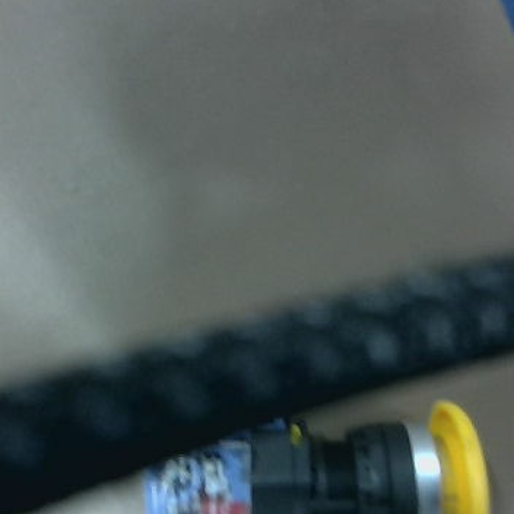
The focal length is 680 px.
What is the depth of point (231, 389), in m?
0.178
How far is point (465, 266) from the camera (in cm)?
18.0
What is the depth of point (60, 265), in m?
0.170
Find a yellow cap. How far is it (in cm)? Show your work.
Pixel: (465, 481)
Endpoints: (440, 486), (487, 481)
Size in pixels = sqrt((487 - 440)^2 + (486 - 481)^2) = 47 px
True size ≈ 1.1 cm
Depth = focal length * true size / size in pixels = 680 * 1.1 / 47 = 15.9 cm
